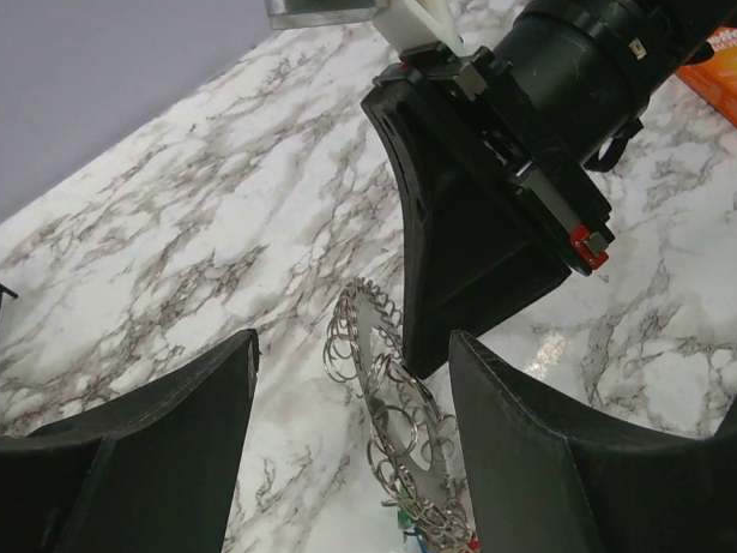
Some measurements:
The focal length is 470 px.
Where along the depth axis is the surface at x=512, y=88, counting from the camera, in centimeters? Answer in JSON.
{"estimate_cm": 14}
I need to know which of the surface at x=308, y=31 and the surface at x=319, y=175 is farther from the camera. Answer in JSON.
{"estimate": "surface at x=308, y=31"}
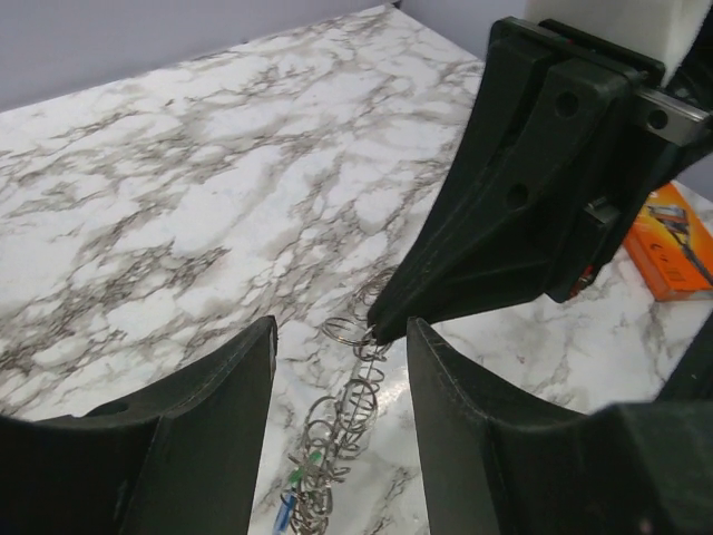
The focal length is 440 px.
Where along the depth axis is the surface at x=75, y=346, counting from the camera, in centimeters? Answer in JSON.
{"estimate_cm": 36}
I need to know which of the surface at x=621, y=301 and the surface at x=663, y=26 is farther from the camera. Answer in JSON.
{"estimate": "surface at x=621, y=301"}
